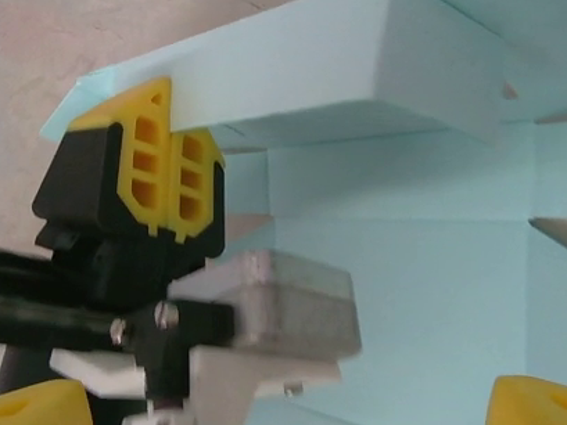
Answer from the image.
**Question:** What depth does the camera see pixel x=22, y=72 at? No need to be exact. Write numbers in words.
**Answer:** Five hundred fifty-one millimetres.

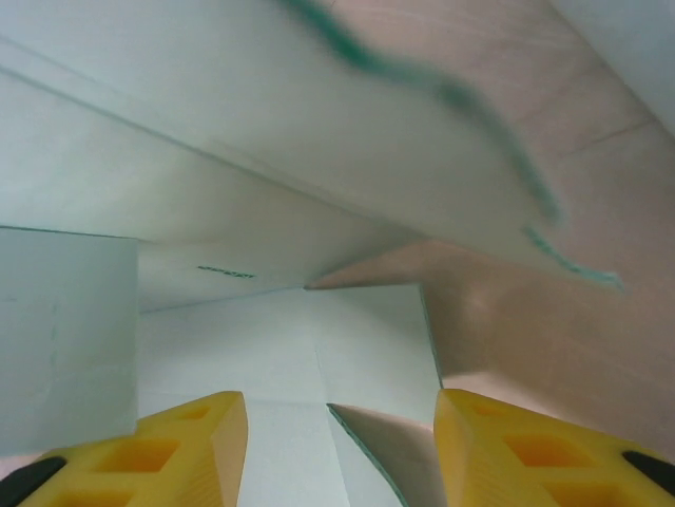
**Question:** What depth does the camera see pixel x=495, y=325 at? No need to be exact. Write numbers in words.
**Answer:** Ninety-nine millimetres.

